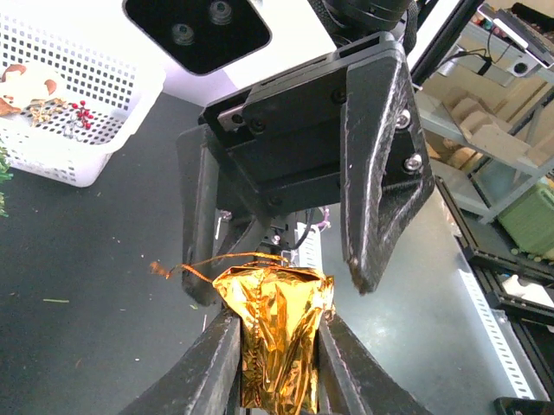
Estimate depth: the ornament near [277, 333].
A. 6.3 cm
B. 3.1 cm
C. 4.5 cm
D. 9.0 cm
D. 9.0 cm

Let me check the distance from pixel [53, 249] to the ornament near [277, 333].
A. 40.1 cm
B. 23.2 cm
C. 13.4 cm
A. 40.1 cm

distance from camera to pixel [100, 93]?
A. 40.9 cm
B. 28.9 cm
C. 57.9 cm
C. 57.9 cm

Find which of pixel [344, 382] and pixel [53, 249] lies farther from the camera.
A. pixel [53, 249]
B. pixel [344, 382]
A. pixel [53, 249]

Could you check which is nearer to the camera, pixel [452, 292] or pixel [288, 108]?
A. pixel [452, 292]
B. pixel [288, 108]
B. pixel [288, 108]

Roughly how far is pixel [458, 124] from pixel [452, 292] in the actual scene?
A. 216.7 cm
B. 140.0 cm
A. 216.7 cm

